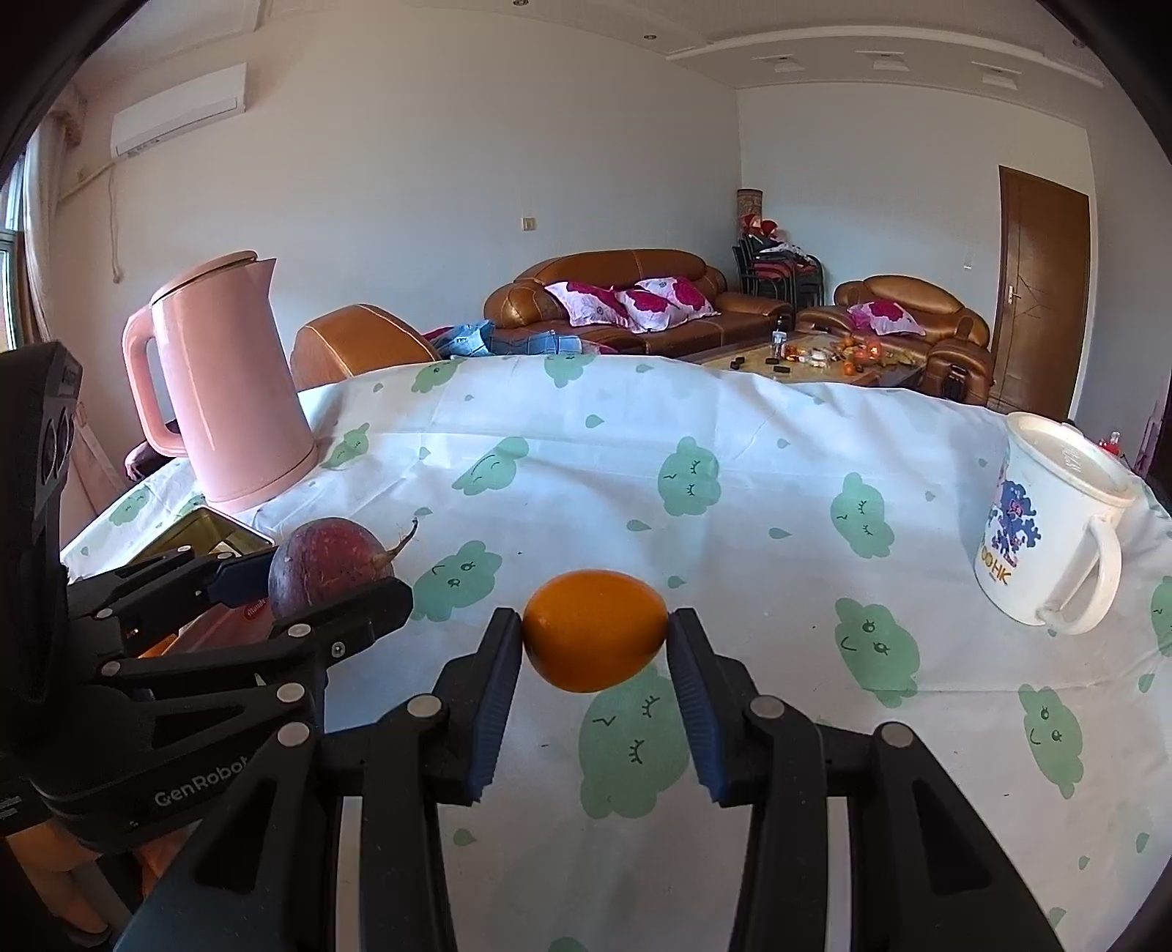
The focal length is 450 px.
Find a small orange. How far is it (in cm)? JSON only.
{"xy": [592, 626], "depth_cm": 11.2}
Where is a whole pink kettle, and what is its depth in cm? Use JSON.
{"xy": [246, 438], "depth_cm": 31.3}
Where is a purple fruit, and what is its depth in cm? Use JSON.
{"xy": [327, 556], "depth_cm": 13.0}
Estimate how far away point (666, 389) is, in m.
0.327
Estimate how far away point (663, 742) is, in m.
0.152
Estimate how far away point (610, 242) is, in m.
2.898
